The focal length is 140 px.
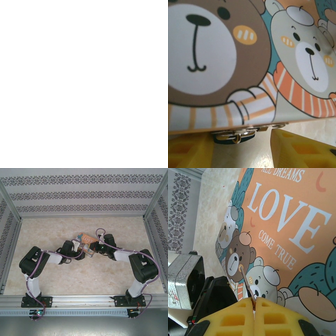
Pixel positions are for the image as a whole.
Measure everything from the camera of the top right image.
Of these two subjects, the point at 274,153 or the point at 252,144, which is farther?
the point at 252,144

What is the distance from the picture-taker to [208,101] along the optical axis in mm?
49

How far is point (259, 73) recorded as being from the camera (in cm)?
6.1

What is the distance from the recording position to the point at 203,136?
75 millimetres

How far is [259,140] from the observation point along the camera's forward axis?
117 mm

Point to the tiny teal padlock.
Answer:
[234, 137]

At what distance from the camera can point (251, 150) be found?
0.11 meters

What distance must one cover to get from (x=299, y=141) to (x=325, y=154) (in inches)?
0.53

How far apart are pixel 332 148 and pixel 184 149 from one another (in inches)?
2.93

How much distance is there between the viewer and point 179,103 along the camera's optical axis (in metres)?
0.04

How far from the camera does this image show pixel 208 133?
8.0 centimetres

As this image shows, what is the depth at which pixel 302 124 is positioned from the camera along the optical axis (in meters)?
0.15

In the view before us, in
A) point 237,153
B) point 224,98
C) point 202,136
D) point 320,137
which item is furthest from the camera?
point 320,137

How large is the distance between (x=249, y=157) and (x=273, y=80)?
7.5cm

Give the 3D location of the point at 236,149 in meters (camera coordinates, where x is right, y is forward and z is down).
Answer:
(-0.012, 0.105, 0.050)

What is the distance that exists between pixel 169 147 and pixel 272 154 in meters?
0.06

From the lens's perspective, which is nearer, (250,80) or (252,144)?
(250,80)

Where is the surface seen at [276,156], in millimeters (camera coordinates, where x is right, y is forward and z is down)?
(14, 82, 43)
